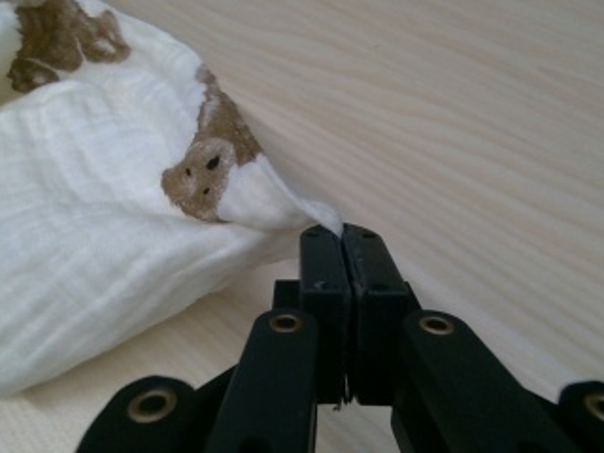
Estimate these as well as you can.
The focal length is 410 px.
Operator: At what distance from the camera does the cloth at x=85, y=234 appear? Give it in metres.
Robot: The depth is 0.106 metres.
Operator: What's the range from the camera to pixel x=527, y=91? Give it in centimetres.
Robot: Pixel x=527, y=91 sits about 21.3 centimetres away.
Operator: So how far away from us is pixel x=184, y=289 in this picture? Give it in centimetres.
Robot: It's 11.1 centimetres away.
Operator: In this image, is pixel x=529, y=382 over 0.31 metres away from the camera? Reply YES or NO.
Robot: NO.
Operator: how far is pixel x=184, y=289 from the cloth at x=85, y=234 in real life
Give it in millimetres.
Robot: Somewhere around 29 millimetres.
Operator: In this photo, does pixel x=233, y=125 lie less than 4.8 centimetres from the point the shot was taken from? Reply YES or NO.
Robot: NO.
